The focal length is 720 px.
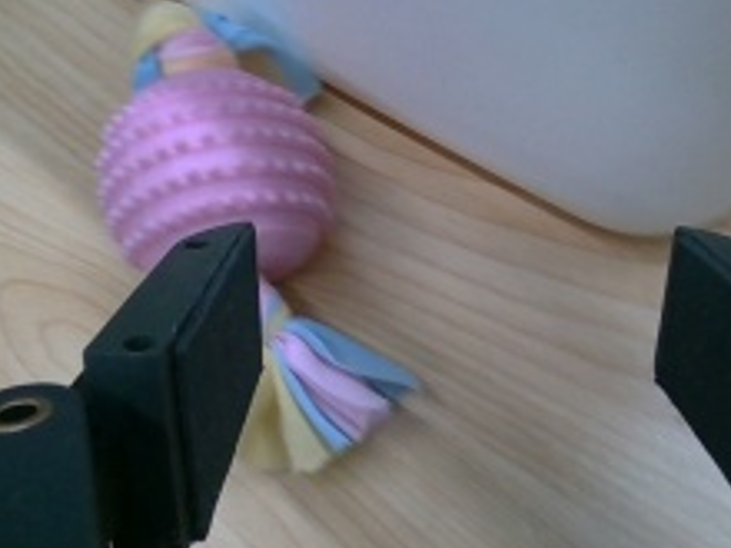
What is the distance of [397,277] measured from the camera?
0.644 feet

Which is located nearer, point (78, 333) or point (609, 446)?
point (609, 446)

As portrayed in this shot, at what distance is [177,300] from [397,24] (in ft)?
0.383

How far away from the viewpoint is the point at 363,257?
0.201m

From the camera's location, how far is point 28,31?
0.271m

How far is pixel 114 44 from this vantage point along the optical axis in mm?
260

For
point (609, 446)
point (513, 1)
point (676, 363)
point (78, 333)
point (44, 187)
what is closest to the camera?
point (676, 363)

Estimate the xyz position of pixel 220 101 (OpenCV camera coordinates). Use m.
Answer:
(-0.032, -0.039, 0.162)

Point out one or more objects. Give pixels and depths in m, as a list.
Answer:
- ball (214, 184): 0.158 m
- soft tassel (323, 390): 0.161 m

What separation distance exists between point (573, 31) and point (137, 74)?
0.108m

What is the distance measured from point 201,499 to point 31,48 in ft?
0.785

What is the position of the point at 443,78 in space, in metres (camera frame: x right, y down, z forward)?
(0.020, -0.049, 0.178)

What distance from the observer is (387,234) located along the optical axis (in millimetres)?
204

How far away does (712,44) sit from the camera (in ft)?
0.409

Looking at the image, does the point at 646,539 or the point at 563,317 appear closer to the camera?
the point at 646,539

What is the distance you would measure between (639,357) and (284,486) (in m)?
0.092

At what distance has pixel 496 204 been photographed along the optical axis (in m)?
0.202

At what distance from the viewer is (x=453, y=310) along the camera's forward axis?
0.189 m
